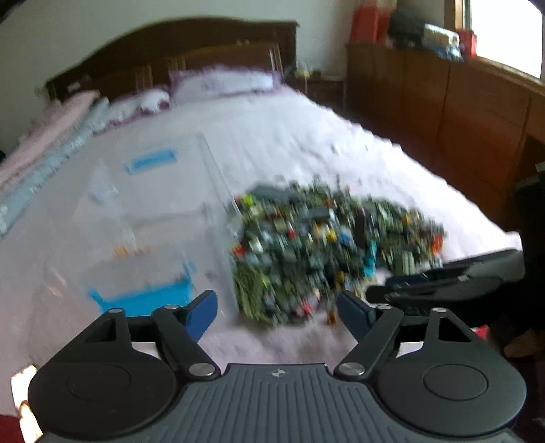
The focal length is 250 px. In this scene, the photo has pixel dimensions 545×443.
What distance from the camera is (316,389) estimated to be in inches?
2.06

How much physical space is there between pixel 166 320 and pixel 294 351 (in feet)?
0.671

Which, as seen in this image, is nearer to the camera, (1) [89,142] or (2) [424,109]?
(1) [89,142]

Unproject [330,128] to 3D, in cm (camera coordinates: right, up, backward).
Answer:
(18.1, 36.5, -82.3)

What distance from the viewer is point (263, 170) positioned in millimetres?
582

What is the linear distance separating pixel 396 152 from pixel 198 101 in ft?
4.052

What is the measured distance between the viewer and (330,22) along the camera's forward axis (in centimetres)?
158.7

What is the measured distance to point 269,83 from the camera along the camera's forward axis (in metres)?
1.526

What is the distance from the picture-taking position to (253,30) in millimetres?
1500

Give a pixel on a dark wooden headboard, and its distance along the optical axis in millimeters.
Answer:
(191, 41), 1426 millimeters

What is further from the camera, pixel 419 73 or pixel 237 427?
pixel 419 73

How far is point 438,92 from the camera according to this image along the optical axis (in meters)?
1.076

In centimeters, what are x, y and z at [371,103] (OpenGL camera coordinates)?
(71.5, 100.1, -168.5)

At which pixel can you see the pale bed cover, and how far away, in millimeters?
(306, 135), 763 millimeters

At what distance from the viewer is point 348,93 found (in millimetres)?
1879

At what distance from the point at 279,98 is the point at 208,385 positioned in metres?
1.413

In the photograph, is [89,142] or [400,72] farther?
[400,72]

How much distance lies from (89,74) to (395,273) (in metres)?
2.339

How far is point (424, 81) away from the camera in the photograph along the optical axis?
1145mm

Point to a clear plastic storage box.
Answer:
(218, 176)
